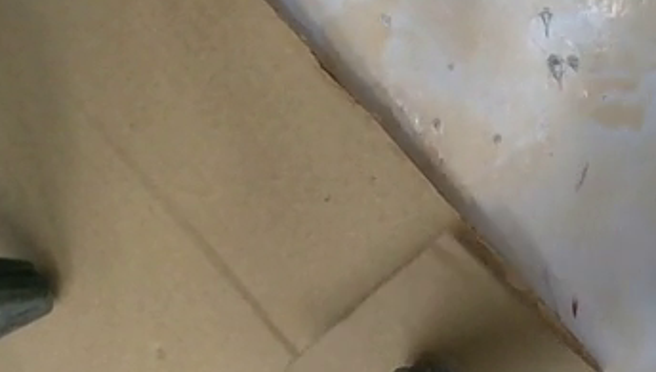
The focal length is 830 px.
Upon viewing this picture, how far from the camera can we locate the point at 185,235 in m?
0.170

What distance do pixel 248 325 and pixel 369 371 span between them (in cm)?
2.7

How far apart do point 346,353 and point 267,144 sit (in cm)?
4.2

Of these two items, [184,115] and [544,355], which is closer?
[544,355]

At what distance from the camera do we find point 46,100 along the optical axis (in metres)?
0.177

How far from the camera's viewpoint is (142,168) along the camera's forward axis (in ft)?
0.559

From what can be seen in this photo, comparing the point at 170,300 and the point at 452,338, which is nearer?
the point at 452,338

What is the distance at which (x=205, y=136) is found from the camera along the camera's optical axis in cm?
16.1

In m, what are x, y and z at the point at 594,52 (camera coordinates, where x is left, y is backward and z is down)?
(-0.040, -0.123, -0.020)

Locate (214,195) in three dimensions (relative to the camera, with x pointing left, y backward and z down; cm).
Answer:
(2.1, -16.4, 0.2)

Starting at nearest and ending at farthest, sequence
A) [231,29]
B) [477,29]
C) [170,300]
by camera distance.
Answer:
[477,29]
[231,29]
[170,300]

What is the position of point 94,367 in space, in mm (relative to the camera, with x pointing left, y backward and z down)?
(53, -195, 42)

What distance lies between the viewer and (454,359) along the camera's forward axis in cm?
14.7

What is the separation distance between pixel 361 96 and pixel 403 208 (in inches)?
0.81

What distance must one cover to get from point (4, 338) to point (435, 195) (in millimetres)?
121

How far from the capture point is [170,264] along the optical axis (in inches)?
6.85

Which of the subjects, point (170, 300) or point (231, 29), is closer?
point (231, 29)

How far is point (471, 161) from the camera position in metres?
0.138

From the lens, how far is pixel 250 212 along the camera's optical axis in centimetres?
16.1

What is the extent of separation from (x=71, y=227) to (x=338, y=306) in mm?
64

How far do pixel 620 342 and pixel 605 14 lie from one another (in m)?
0.054

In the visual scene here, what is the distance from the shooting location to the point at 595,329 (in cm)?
13.5

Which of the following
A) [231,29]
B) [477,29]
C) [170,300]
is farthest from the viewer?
[170,300]
